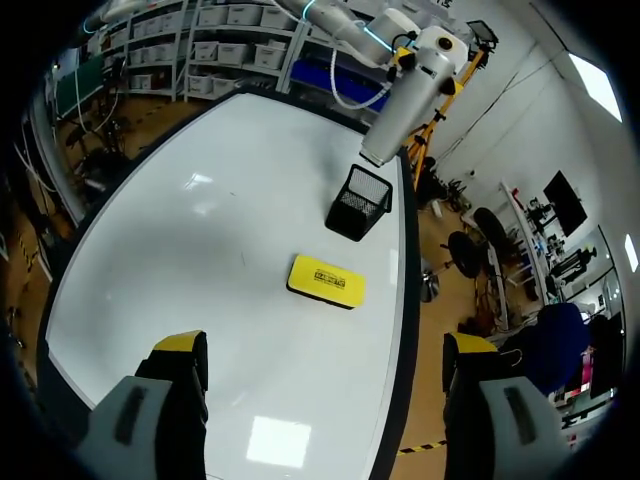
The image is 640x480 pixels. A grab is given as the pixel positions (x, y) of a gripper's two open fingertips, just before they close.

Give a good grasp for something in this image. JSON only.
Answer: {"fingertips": [[317, 313], [327, 259]]}

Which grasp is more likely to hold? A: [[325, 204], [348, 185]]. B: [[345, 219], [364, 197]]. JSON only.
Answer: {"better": "B", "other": "finger_hits_object"}

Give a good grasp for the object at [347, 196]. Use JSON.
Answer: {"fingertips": [[334, 196], [384, 224]]}

